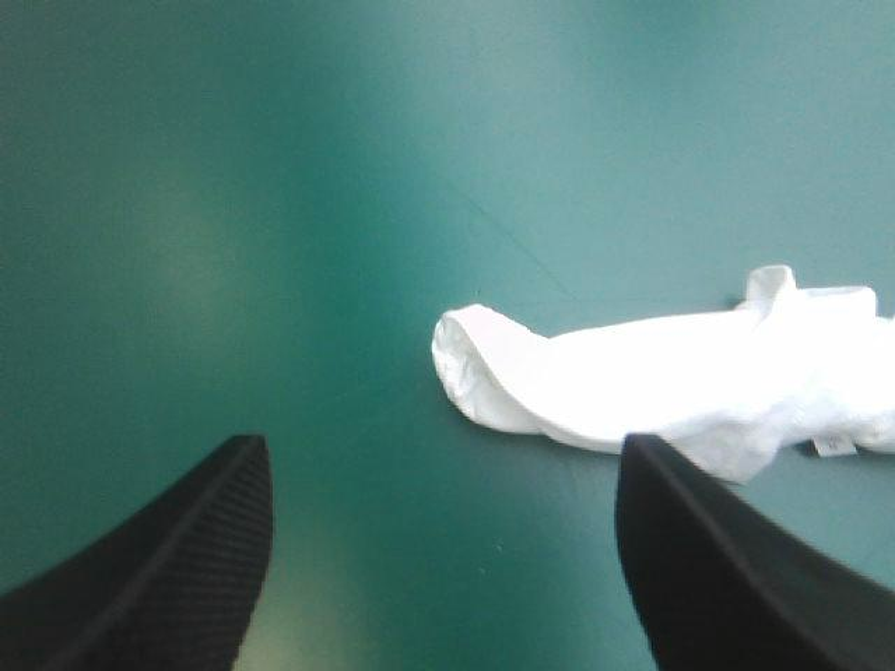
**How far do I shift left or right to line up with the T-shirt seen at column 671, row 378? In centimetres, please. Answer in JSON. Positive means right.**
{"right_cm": 10.7}

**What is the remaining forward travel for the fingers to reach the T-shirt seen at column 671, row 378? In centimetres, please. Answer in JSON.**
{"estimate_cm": 18.7}

